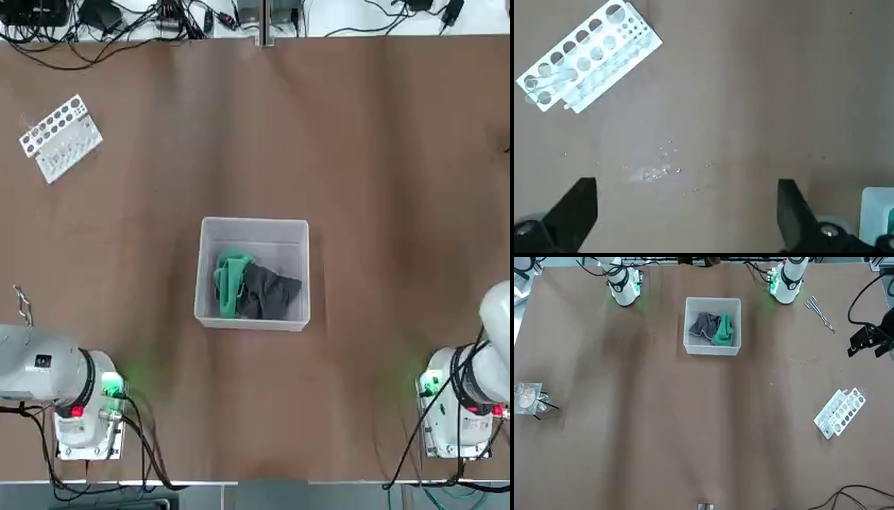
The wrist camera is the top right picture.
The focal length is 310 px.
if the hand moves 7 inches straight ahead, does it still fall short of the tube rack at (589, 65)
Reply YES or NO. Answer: YES
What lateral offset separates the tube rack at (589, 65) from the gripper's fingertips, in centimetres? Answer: 18.8 to the left
